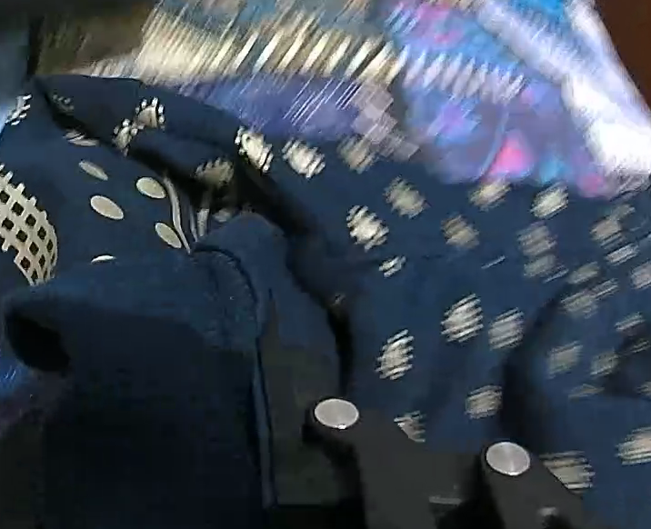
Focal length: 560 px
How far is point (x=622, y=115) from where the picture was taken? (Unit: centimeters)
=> 44.3 cm
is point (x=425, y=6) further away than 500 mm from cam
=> Nope
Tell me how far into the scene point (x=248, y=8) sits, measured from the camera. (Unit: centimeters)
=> 21.5 cm
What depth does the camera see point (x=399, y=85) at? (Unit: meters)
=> 0.227 m
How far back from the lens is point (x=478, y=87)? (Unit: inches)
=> 9.9 in
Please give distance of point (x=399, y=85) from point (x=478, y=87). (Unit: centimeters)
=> 4.9 cm
